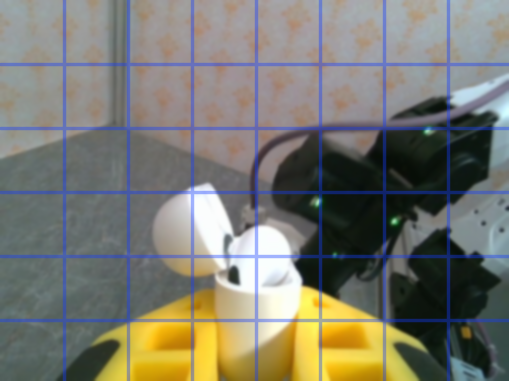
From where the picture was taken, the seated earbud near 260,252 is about 3.0 inches away.
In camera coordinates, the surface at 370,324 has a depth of 2.7 inches.
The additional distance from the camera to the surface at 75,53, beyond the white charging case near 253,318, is 24.0 inches.
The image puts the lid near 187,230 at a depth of 2.6 inches.
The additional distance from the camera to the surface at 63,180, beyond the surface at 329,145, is 12.5 inches.
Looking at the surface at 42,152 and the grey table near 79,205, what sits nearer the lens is the grey table near 79,205.
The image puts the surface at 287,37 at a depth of 25.3 inches.
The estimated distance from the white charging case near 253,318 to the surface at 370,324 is 1.0 inches.
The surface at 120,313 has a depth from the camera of 14.4 inches.
